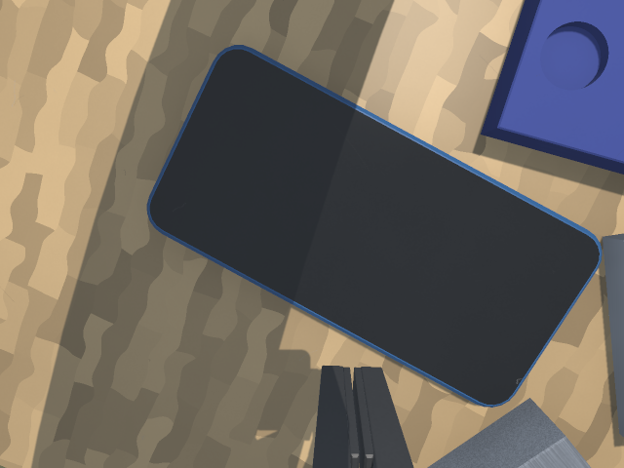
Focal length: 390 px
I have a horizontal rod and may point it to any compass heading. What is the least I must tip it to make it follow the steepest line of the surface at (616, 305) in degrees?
90

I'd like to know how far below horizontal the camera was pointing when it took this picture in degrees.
83

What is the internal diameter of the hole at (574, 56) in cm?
2.1

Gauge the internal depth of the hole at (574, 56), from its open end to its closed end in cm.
0.4

